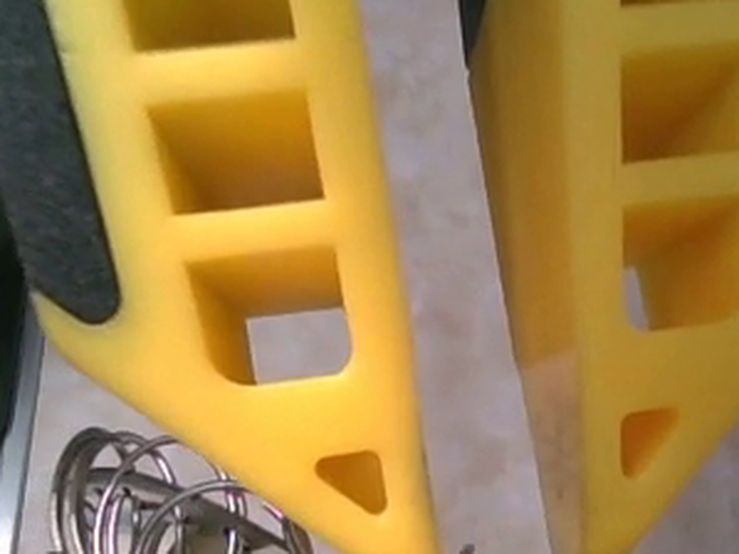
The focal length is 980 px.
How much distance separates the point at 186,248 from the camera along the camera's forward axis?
0.07 m

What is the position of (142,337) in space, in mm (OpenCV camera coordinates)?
(-16, 5, 74)

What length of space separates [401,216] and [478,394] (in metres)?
0.11

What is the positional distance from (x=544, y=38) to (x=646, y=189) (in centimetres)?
1.5

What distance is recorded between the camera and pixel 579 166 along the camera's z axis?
0.07 m

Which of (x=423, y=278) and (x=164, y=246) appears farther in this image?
(x=423, y=278)

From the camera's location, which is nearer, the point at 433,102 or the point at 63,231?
the point at 63,231

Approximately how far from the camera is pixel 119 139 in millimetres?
71

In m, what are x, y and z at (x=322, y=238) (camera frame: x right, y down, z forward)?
(-0.003, -0.003, 0.072)

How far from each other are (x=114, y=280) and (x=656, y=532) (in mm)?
438

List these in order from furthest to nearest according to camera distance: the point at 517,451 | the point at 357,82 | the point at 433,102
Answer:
1. the point at 433,102
2. the point at 517,451
3. the point at 357,82

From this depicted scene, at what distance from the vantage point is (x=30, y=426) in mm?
443

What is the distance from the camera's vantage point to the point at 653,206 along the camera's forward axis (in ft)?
0.24

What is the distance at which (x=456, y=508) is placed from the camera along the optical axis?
45.1cm

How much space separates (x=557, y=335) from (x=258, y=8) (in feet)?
0.12

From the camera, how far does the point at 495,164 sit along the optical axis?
0.363 ft

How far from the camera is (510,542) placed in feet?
1.46

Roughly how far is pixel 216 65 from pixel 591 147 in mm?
27

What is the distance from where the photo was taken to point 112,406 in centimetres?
45.2

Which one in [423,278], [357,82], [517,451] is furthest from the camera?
[423,278]

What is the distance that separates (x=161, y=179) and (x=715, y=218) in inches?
1.72

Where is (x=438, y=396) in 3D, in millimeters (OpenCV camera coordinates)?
(35, 60, 484)

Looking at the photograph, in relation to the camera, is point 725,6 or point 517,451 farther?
point 517,451
